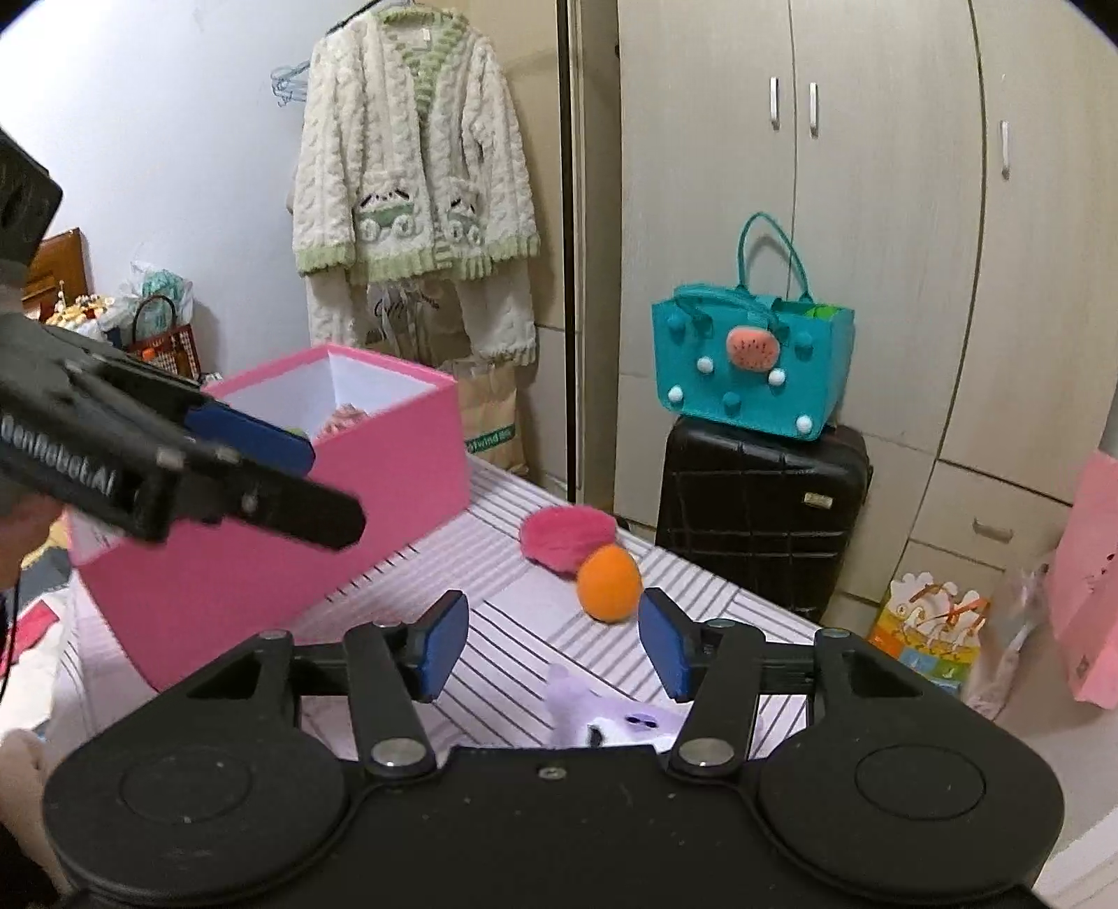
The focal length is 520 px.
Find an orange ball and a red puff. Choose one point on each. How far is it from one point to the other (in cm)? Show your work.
Orange ball: at (611, 585), depth ≈ 28.6 cm
Red puff: at (560, 538), depth ≈ 32.2 cm
Offset across the image ≈ 3.6 cm
Depth offset = 32.2 - 28.6 = 3.6 cm
Straight-line distance = √(offset across the image² + depth offset²) = √(3.6² + 3.6²) = 5.1 cm
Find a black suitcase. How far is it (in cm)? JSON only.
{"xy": [759, 509], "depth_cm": 79.2}
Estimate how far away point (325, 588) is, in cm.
31.5
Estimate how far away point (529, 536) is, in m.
0.34
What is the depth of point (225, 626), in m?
0.26
